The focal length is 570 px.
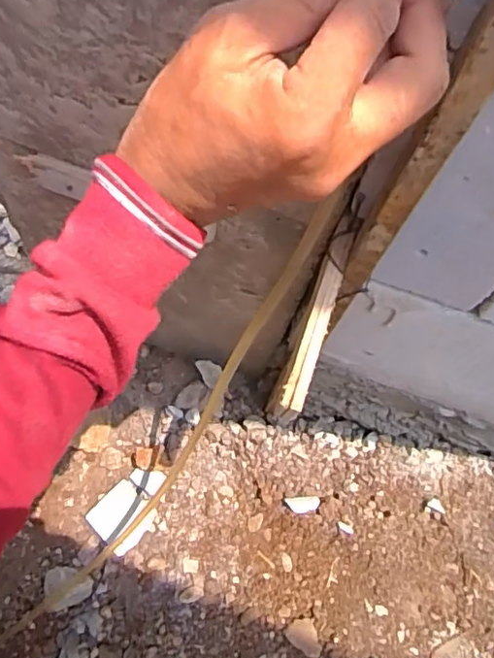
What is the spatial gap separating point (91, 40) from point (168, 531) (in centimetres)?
56.3

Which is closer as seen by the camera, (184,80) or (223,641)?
(184,80)

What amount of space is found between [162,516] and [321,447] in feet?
0.744

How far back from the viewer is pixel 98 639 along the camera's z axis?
0.652 metres

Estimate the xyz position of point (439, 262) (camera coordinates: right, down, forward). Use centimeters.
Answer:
(13.6, -4.5, 43.0)

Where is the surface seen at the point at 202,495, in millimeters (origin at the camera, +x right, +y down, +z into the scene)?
(-59, 221, 728)

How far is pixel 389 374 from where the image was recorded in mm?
635

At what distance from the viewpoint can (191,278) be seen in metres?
0.574

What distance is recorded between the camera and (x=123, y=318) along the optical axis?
0.250 metres

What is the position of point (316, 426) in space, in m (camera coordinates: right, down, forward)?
(0.091, 0.131, 0.751)

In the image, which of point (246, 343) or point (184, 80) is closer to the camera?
point (184, 80)

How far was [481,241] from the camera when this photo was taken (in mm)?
393

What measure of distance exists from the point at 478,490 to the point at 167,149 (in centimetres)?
62.0

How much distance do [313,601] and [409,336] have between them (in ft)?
1.103

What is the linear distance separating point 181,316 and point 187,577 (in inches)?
12.79

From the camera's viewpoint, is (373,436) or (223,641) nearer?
(223,641)

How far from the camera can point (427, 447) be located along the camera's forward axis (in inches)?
28.70

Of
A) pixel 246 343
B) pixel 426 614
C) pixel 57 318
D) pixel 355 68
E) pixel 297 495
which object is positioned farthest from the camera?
pixel 297 495

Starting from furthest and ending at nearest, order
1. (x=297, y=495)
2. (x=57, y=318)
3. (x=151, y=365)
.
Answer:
(x=151, y=365) → (x=297, y=495) → (x=57, y=318)

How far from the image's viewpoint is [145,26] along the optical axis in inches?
12.70

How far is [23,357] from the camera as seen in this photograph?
25.0 cm

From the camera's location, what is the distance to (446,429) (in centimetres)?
69.5

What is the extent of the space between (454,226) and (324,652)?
1.581 ft
